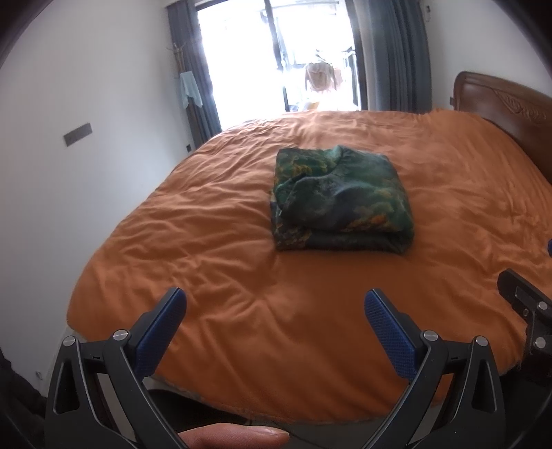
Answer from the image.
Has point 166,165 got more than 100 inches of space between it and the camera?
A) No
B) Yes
A
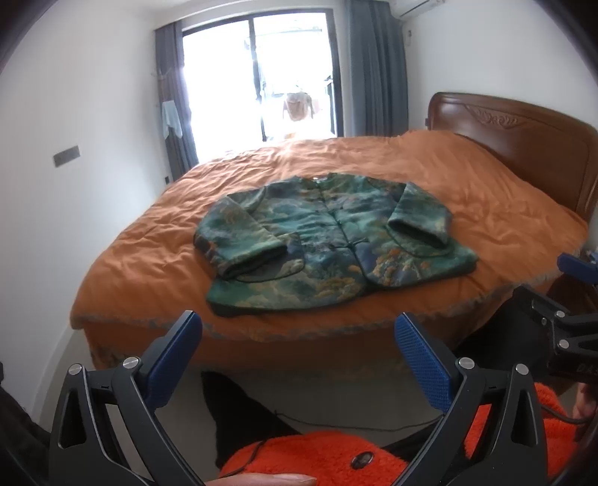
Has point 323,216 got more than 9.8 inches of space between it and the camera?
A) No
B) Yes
B
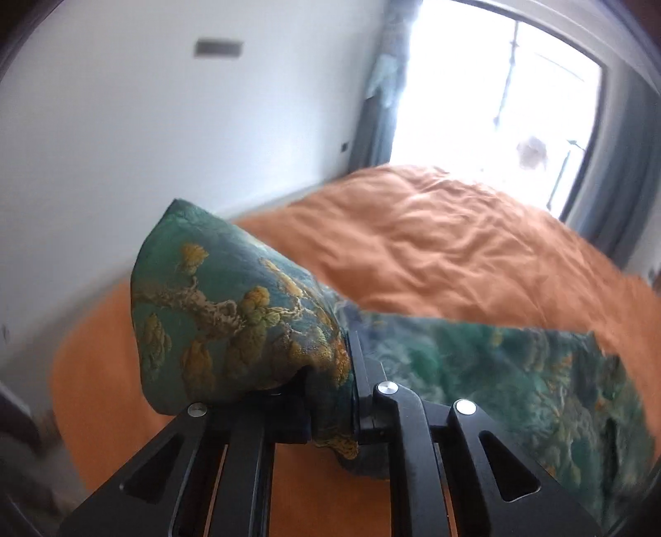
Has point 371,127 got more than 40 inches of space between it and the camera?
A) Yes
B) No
A
